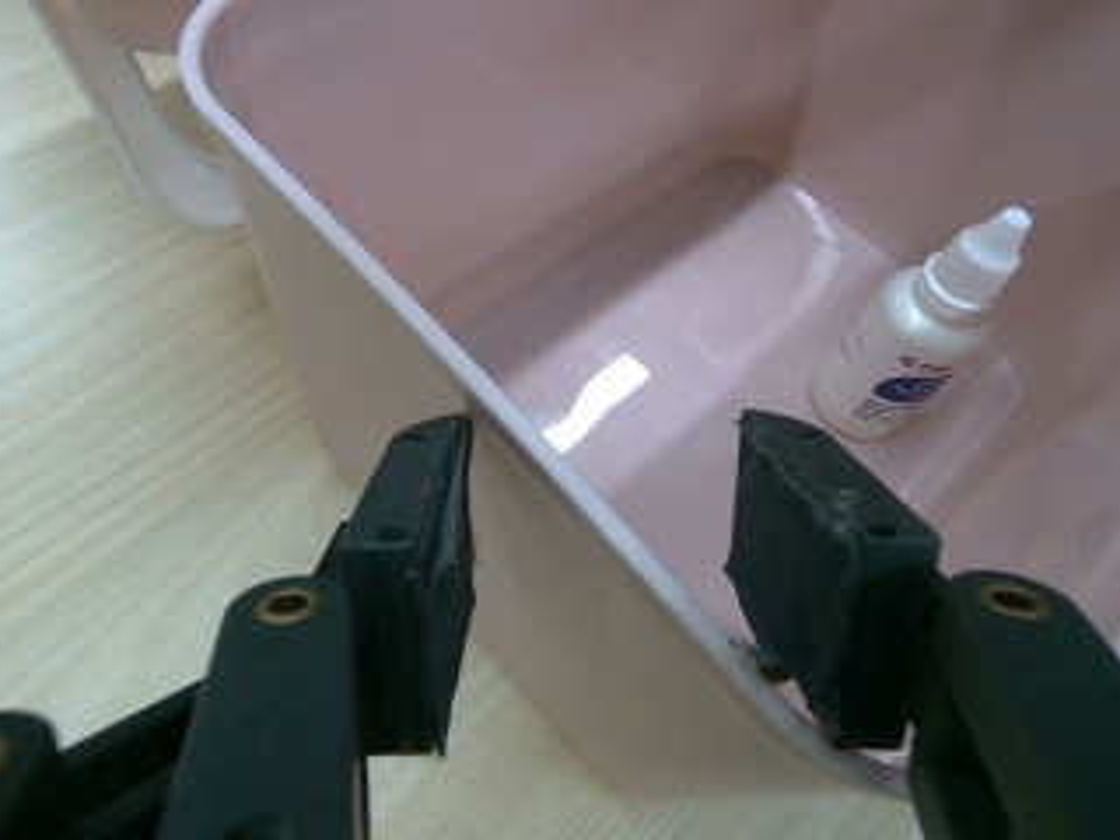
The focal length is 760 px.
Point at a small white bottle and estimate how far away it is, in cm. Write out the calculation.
Location: (918, 327)
Edges: (890, 281), (964, 355)
Span in the image = sqrt((964 - 890)^2 + (355 - 281)^2) = 105 px
Actual span ≈ 2.8 cm
Distance = focal length * actual span / span in the image = 760 * 2.8 / 105 = 20.3 cm
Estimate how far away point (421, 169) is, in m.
0.187
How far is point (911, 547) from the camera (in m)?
0.069
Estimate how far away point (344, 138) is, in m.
0.163
